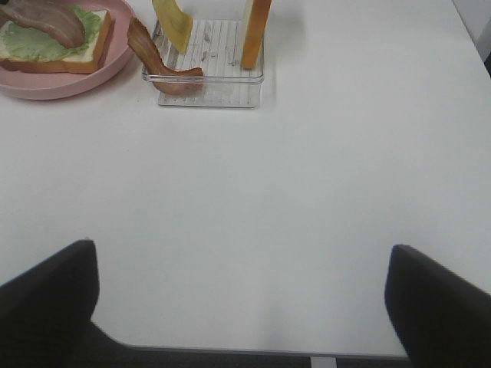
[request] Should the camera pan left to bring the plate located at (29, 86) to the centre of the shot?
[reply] yes
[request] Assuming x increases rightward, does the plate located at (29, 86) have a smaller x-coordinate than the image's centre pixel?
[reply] yes
